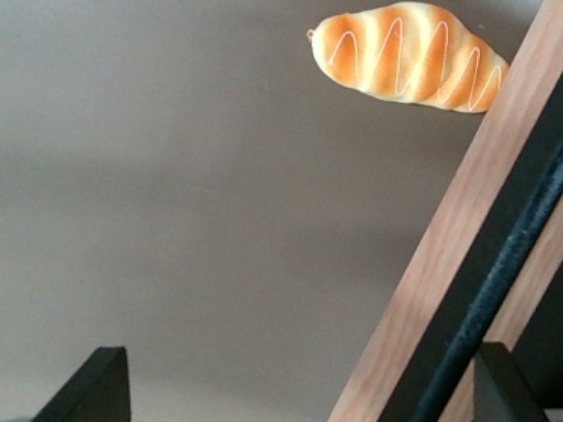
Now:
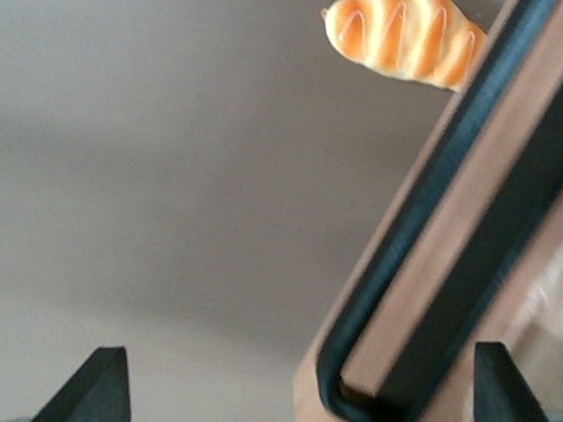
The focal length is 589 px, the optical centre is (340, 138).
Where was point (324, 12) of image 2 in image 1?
[310, 33]
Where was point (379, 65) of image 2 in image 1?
[374, 90]
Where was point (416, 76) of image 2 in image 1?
[417, 99]
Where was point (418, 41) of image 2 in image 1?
[418, 61]
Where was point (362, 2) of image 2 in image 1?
[353, 20]
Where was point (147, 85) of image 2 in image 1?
[114, 125]
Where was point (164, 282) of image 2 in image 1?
[146, 341]
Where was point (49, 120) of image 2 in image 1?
[3, 171]
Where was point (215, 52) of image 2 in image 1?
[189, 83]
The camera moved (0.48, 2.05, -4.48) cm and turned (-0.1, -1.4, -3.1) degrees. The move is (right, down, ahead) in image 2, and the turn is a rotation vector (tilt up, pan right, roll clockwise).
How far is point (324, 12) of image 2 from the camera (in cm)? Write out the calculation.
In image 1: (310, 33)
Lens distortion: small
With the camera's turn undone = (310, 33) rotated by (0.1, 1.4, 3.1) degrees = (330, 31)
Disparity in y = 31 - 12 = 19 px
Pixels from centre = 31 - 138 = -107 px
Depth = (focal length * move down - pixels from centre * move ahead) / disparity = (589 * 2.05 - (-107) * (-4.48)) / 19 = (1207.45 - 479.36) / 19 = 728.09 / 19 = 38.3 cm
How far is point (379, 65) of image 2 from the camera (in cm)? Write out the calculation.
In image 1: (374, 90)
Lens distortion: small
With the camera's turn undone = (374, 90) rotated by (0.1, 1.4, 3.1) degrees = (391, 91)
Disparity in y = 91 - 65 = 26 px
Pixels from centre = 91 - 138 = -47 px
Depth = (focal length * move down - pixels from centre * move ahead) / disparity = (589 * 2.05 - (-47) * (-4.48)) / 26 = (1207.45 - 210.56) / 26 = 996.89 / 26 = 38.3 cm
